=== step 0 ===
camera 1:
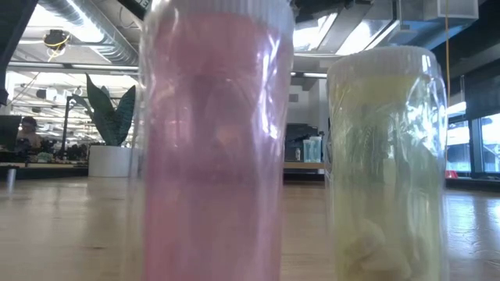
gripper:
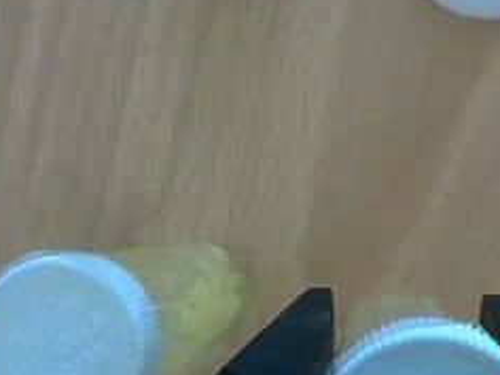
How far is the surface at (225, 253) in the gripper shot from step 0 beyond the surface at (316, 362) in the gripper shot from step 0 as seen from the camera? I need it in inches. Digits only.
3.0
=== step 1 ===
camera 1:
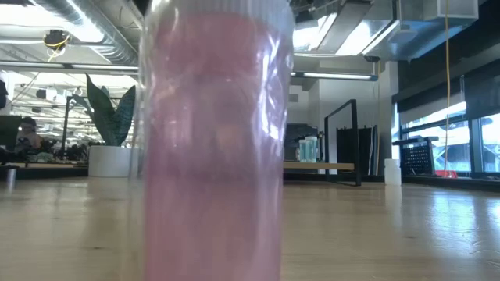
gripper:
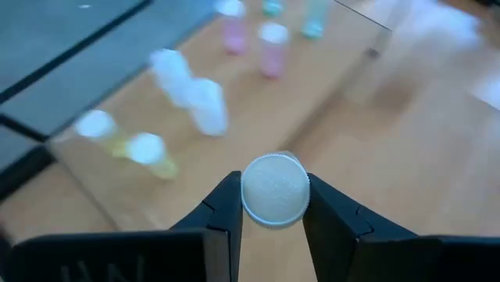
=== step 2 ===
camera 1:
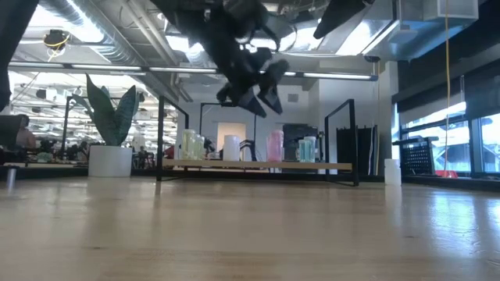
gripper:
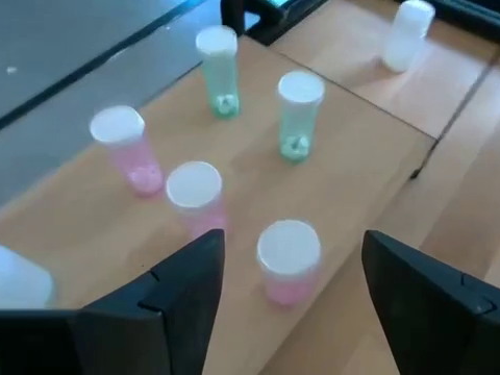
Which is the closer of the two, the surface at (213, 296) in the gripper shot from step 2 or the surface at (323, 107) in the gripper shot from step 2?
surface at (213, 296) in the gripper shot from step 2
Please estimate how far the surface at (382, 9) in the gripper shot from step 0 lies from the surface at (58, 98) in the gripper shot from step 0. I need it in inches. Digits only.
3.0
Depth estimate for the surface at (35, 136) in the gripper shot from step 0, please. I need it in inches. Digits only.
6.5
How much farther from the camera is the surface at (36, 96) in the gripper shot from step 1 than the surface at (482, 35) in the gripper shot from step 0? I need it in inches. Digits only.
47.6
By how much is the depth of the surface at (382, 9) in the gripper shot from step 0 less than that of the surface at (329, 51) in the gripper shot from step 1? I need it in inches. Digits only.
7.1
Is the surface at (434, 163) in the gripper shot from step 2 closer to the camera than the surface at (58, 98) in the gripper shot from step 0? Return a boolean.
False
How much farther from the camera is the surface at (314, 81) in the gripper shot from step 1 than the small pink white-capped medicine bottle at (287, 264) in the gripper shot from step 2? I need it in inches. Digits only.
6.8
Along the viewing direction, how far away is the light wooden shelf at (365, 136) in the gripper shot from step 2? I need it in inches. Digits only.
9.8
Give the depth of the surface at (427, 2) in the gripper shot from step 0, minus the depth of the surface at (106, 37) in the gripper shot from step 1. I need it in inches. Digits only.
-54.1
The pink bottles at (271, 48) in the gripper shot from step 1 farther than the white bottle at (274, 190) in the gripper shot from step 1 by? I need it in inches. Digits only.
6.7
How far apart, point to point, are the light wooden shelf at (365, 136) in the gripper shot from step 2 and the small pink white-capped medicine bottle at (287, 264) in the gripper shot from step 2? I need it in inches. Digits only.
5.9
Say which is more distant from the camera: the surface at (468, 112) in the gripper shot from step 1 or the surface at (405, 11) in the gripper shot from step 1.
surface at (405, 11) in the gripper shot from step 1
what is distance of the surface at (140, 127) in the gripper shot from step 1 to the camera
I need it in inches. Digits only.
11.2
